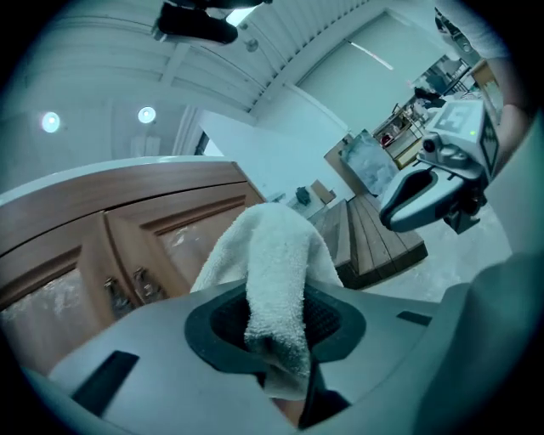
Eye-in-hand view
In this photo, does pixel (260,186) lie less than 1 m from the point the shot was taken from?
no

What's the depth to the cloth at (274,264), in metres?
Its depth is about 0.07 m.

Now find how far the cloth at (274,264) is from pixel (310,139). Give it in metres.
Close to 2.83 m.

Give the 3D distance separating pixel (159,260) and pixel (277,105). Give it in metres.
Roughly 3.36 m in a straight line.

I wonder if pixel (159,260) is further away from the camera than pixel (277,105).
no

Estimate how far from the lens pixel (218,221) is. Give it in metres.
The camera is 0.21 m from pixel (218,221).

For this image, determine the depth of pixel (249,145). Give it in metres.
Estimated at 2.98 m.

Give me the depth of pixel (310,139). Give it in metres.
2.29 m.

